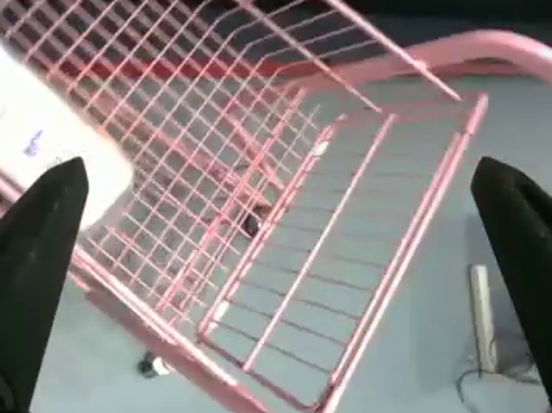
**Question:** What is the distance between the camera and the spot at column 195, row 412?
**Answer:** 1.149 meters

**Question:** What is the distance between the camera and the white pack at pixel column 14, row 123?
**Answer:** 0.354 meters

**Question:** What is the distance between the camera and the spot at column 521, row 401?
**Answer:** 1.563 meters

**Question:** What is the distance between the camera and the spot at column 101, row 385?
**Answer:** 1.062 meters

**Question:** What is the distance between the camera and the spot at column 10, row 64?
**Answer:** 0.352 meters

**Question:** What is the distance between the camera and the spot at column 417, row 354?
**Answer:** 1.402 meters

